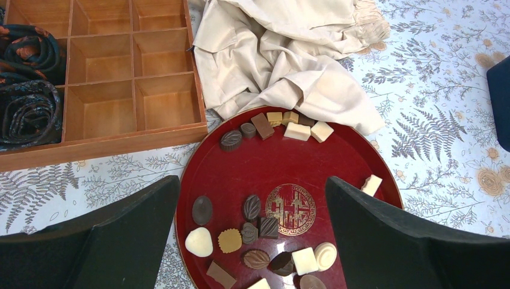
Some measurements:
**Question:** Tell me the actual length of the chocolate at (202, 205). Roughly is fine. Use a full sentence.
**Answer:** The longest measurement of the chocolate at (202, 205) is around 4 cm.

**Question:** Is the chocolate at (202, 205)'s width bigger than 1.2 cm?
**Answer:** Yes

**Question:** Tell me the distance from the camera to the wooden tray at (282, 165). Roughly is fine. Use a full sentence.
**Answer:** Looking through the camera, the wooden tray at (282, 165) is about 37 cm away.

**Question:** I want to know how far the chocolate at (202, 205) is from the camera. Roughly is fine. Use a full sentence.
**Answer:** The depth of the chocolate at (202, 205) is 32 cm.

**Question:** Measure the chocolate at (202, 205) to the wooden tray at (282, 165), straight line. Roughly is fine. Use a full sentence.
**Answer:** The segment joining the chocolate at (202, 205) and the wooden tray at (282, 165) has a length of 12 cm.

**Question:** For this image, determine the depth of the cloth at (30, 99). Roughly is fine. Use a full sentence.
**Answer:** In camera coordinates, the cloth at (30, 99) has a depth of 32 cm.

